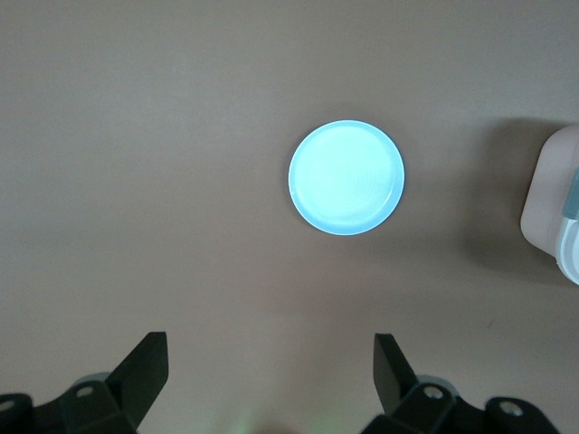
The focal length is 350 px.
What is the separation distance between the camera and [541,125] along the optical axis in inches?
21.59

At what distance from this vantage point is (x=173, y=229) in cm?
62.0

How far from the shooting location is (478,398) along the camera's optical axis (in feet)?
2.16

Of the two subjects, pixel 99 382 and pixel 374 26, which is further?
pixel 374 26

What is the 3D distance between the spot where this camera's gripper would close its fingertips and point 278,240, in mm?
451

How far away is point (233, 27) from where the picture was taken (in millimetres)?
544

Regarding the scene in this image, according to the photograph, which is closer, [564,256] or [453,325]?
[564,256]

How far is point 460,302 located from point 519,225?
6.45 inches

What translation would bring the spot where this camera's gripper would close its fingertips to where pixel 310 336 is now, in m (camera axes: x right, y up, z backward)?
(0.044, -0.153, -0.486)

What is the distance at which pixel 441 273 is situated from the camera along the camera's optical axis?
2.002ft

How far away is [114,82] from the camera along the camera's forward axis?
1.876ft

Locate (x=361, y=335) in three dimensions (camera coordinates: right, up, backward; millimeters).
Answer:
(127, -212, -644)

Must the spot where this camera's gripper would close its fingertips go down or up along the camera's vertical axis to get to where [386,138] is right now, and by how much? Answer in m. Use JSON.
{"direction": "up", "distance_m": 0.191}

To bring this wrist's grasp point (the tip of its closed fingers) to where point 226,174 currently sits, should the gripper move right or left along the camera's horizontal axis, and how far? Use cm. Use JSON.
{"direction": "left", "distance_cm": 10.1}

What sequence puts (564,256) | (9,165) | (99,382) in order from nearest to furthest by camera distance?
(99,382)
(564,256)
(9,165)

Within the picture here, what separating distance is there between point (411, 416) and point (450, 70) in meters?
0.57

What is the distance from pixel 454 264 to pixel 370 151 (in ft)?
0.81

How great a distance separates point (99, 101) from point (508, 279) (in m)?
0.76

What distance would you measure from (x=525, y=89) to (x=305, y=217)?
15.57 inches

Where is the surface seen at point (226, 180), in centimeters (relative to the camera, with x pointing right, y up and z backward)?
(-11.2, 6.9, -59.6)

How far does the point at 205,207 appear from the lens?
60.9 cm

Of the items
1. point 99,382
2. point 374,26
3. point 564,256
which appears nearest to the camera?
point 99,382

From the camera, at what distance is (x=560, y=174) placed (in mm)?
477

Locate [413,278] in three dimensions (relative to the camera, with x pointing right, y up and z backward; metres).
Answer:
(0.214, -0.102, -0.615)

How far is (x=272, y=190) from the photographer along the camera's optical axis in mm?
596

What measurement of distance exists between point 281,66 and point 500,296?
0.54 metres

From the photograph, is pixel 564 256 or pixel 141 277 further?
pixel 141 277
